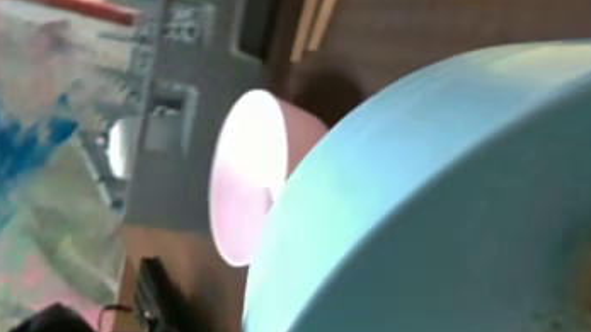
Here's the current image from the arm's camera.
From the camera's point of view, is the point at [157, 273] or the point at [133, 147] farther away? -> the point at [157, 273]
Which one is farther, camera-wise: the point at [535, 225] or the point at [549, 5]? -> the point at [549, 5]
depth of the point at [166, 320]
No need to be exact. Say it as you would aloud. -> fifty-six centimetres
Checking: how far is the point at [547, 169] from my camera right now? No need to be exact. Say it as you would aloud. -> twelve centimetres
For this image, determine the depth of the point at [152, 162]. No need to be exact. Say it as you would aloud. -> forty-six centimetres
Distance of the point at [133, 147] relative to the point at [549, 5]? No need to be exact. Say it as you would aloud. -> thirty-three centimetres
